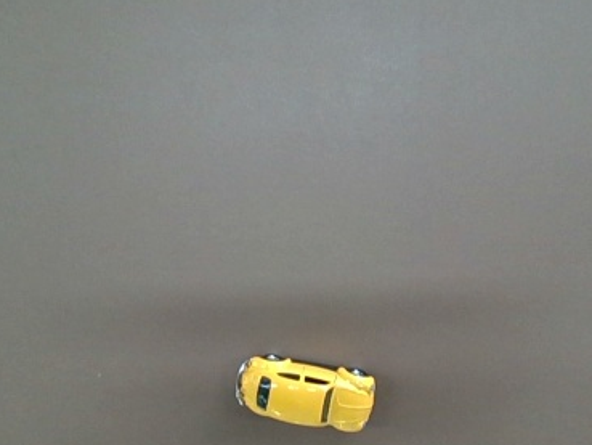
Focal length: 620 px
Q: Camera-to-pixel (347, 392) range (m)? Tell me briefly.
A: The depth is 0.480 metres.
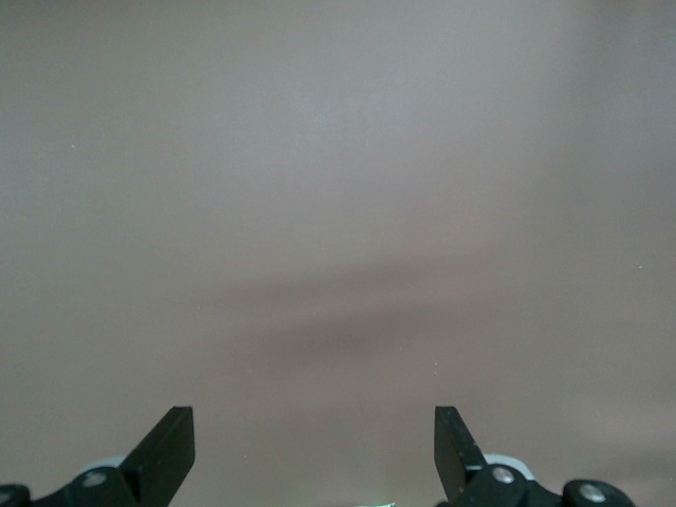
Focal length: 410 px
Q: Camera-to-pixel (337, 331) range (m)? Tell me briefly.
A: The depth is 0.628 metres.
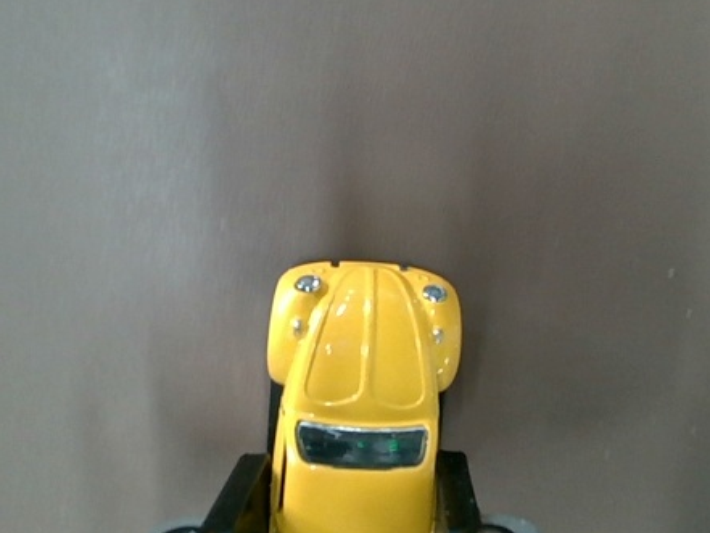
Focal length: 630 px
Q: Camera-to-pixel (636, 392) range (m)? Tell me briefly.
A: The depth is 0.176 metres.
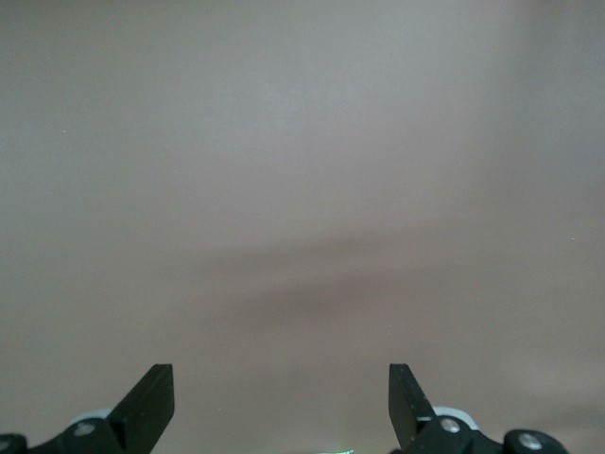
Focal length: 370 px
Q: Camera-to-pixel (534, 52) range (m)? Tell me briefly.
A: The depth is 0.559 metres.
